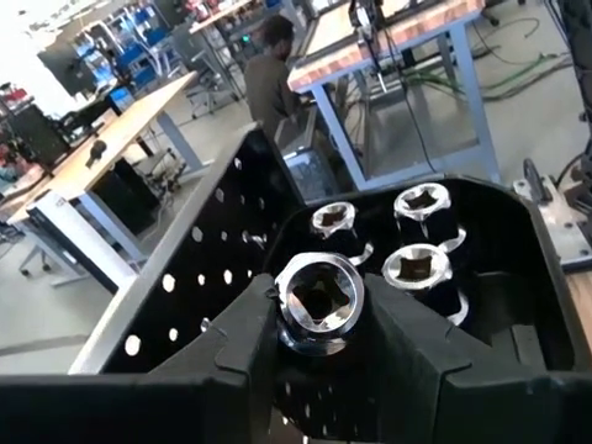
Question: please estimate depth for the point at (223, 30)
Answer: About 455.3 cm from the camera.

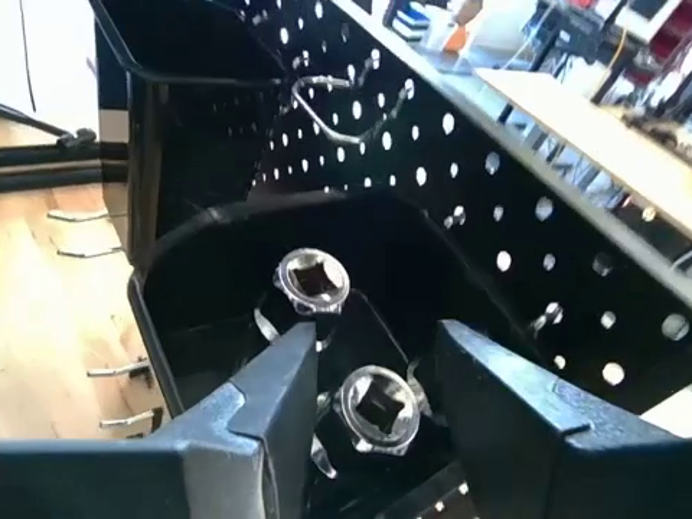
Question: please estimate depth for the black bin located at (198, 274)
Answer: About 15.3 cm from the camera.

